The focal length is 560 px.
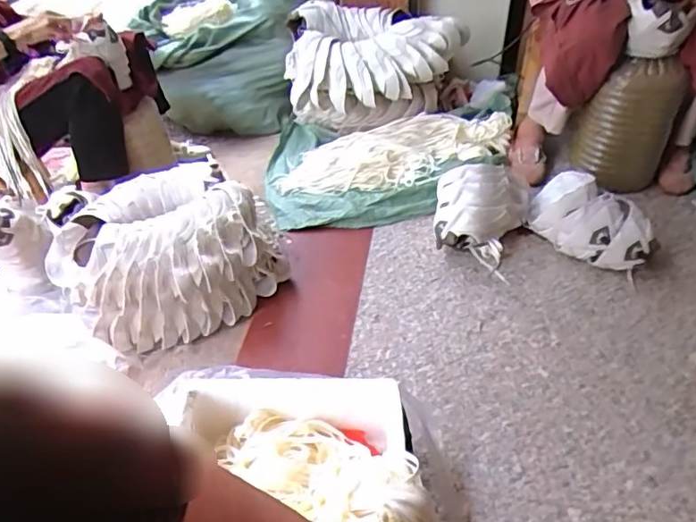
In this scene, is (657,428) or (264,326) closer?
(657,428)

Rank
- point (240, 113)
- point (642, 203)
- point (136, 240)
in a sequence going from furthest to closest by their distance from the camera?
point (240, 113) → point (642, 203) → point (136, 240)

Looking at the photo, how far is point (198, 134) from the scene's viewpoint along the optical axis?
2108 mm

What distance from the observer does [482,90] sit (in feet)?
5.413

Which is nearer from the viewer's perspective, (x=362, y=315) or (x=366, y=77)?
(x=362, y=315)

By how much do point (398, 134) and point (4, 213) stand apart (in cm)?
102.3

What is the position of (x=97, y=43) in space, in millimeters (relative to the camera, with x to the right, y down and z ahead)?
(-687, -598, 1491)

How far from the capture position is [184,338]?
1.162 meters

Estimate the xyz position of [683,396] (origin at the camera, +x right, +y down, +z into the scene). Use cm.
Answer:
(56.9, 23.0, 100.1)

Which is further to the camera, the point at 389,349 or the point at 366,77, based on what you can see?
the point at 366,77

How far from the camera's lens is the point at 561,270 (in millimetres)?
1244

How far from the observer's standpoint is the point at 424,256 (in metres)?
1.290

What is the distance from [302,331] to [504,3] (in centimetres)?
126.8

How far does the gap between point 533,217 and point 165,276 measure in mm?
831

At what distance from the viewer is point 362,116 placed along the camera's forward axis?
1.597 meters

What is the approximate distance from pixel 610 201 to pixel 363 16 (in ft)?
2.736

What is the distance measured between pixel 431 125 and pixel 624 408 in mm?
893

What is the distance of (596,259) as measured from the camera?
3.901 ft

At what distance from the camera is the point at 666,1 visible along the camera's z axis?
45.09 inches

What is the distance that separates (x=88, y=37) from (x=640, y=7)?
1345 mm

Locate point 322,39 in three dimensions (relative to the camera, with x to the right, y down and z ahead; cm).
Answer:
(-7.3, -60.9, 154.1)

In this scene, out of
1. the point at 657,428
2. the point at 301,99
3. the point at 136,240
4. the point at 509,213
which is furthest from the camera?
the point at 301,99

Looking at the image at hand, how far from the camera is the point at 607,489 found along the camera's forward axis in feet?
2.891
